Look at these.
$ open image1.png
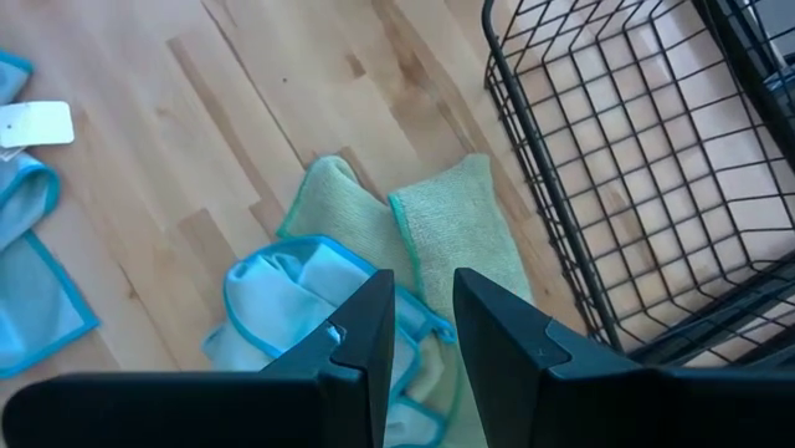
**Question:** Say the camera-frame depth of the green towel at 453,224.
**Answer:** 28.7 cm.

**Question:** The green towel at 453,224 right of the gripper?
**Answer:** Yes.

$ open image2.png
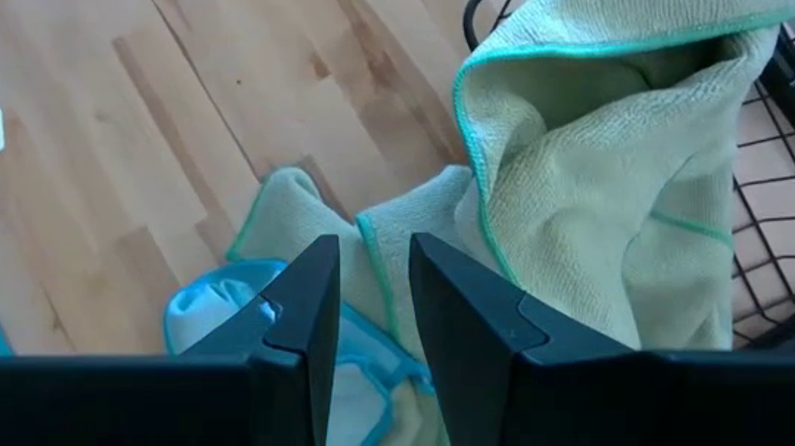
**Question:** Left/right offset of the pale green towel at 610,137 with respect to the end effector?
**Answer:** Right: 10.9 cm.

